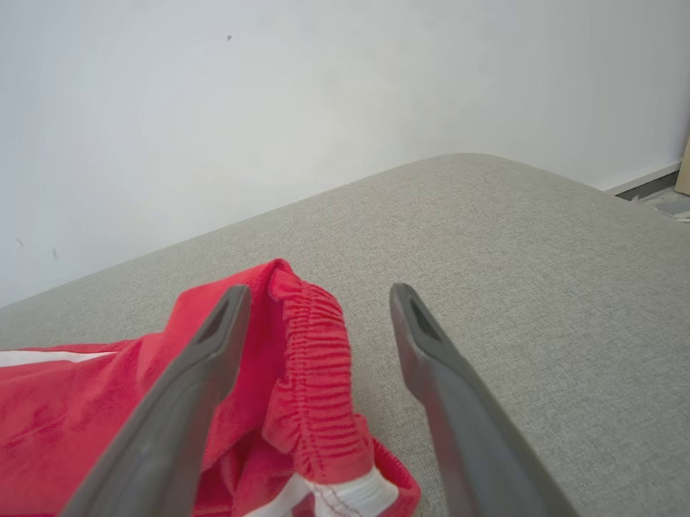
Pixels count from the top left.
Question: Relative to the camera, is the surface at column 57, row 271 nearer than the surface at column 533, row 317?
Answer: No.

Question: Please compute the straight-line distance between the surface at column 185, row 491 and the white wall seen at column 231, row 87.
Answer: 51.8 centimeters.

Question: Camera-to-white wall seen at column 231, row 87 range?
Answer: 47.8 centimeters.

